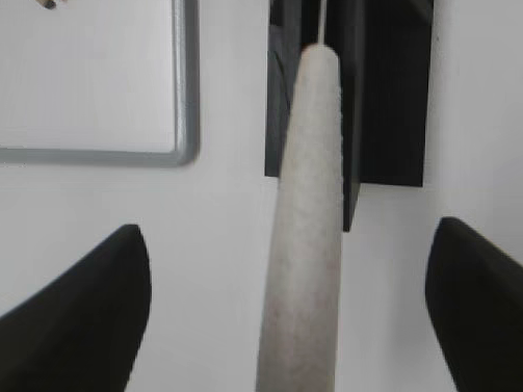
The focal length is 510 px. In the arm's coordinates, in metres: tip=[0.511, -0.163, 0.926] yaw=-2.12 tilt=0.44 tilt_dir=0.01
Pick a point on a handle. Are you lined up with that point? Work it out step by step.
Handle: pixel (310, 269)
Where the gripper would land: (290, 263)
Offset right in the picture ≈ 0.006 m
Offset up in the picture ≈ 0.000 m
Picture right, in the arm's axes = (cos(yaw), sin(yaw)) = (cos(-2.12), sin(-2.12)) = (-0.522, -0.853)
Picture up, in the arm's axes = (-sin(yaw), cos(yaw)) = (0.853, -0.522)
Move = offset right · picture right + offset up · picture up = 0.006 · (-0.522, -0.853) + 0.000 · (0.853, -0.522) = (-0.003, -0.005) m
Goal = tip + move = (0.511, -0.163) + (-0.003, -0.005) = (0.508, -0.168) m
Distance to move = √((-0.003)² + (-0.005)²) = 0.006 m
Lined up (within 0.02 m)? 0.006 < 0.02, so yes
